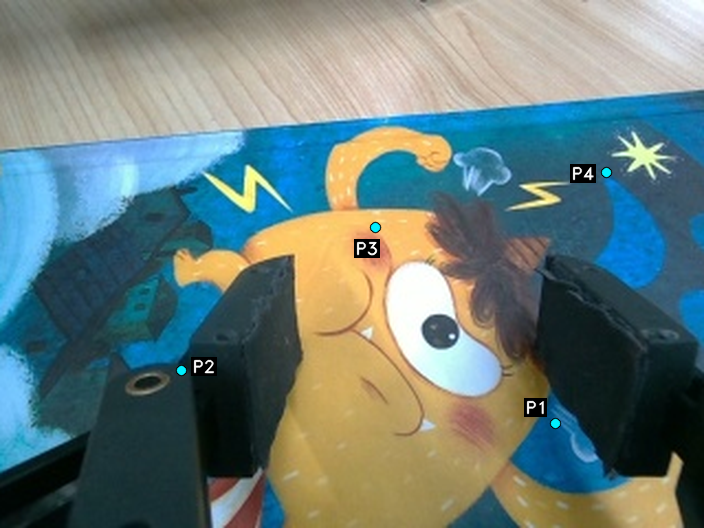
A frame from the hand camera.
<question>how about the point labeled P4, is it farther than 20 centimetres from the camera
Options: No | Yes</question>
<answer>No</answer>
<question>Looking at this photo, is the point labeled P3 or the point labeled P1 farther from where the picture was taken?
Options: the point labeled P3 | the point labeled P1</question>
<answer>the point labeled P3</answer>
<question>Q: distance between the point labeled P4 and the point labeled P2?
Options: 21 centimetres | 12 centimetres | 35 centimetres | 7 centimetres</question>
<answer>12 centimetres</answer>
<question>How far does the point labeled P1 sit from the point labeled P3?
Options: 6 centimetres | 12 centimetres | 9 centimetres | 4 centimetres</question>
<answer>6 centimetres</answer>
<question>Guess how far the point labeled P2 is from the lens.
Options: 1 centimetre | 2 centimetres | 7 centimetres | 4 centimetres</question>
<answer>7 centimetres</answer>
